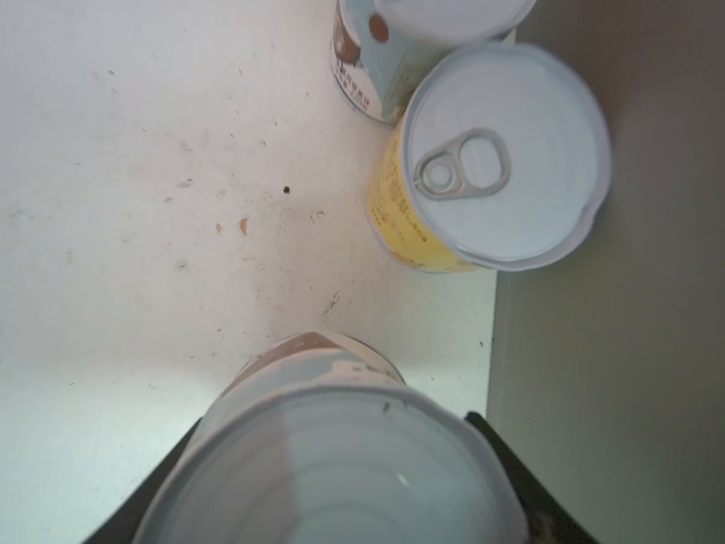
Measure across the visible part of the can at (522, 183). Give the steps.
Physical size ≈ 7.3 cm
Edges: (403, 118), (592, 222)
Size in the image = √((592 − 403)² + (222 − 118)²) = 216 px
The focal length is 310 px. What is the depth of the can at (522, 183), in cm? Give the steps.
Distance = focal length × physical size / size in the image = 310 × 7.3 / 216 = 10.5 cm
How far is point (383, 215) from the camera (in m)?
0.143
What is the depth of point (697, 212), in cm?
8.5
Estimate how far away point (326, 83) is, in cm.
16.7
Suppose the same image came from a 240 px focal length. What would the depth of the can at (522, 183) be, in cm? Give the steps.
Distance = focal length × physical size / size in the image = 240 × 7.3 / 216 = 8.1 cm
